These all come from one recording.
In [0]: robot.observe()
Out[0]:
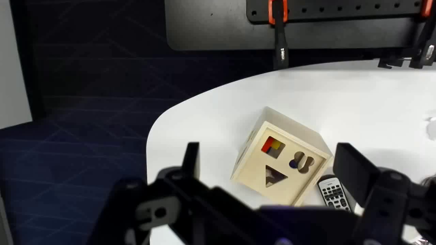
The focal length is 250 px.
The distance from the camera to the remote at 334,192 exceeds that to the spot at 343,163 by 17 inches.
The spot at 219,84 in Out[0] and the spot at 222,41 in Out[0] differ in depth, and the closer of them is the spot at 222,41 in Out[0].
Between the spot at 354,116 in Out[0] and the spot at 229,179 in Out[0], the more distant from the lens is the spot at 229,179 in Out[0].
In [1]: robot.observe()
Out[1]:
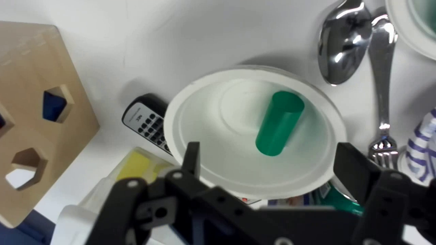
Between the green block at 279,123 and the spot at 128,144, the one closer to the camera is the green block at 279,123.
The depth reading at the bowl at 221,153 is 11 inches.
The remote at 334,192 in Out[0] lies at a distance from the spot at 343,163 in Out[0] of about 19 inches.
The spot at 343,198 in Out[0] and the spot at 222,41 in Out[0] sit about 18 inches from each other.
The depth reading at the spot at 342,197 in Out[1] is 10 inches.
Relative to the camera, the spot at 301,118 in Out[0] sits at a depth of 23 inches.
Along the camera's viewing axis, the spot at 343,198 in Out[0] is 23 inches out.
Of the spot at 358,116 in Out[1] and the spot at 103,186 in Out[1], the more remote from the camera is the spot at 103,186 in Out[1].
